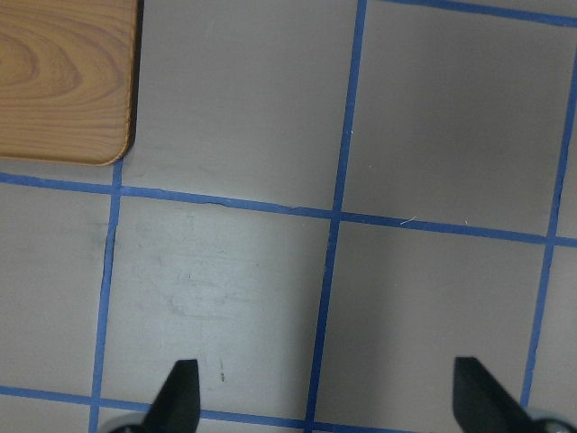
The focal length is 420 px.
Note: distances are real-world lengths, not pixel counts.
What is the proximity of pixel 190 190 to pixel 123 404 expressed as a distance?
0.253 m

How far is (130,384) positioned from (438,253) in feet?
1.228

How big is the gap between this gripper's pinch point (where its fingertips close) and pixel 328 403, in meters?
0.348

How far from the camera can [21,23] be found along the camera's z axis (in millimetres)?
442

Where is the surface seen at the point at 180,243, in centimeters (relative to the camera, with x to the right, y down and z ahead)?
(-12.3, 3.0, 45.9)

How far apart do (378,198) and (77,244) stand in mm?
334

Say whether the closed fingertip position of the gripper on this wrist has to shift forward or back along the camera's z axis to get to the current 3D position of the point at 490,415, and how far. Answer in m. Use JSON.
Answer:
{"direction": "back", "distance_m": 0.042}

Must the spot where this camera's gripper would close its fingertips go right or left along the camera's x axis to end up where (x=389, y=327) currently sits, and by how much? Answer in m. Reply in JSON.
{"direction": "right", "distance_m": 0.097}

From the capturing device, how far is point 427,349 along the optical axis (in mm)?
469

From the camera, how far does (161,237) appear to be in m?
0.459

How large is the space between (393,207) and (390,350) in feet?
0.526

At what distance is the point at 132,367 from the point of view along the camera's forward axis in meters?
0.466

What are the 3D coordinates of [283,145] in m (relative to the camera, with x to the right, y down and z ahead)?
(-0.010, -0.076, 0.455)

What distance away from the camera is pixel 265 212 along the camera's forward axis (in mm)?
458

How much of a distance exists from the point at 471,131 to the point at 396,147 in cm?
8.5

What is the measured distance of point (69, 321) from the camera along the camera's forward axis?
462 millimetres

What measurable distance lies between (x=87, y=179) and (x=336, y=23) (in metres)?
0.318

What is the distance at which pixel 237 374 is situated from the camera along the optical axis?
1.535ft

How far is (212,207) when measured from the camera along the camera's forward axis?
45.8cm

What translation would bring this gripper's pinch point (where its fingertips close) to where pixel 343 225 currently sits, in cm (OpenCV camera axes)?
(4.5, -4.7, 30.0)

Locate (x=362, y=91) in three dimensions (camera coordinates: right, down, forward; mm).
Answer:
(76, -135, 453)

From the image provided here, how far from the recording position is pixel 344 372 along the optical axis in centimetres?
47.0
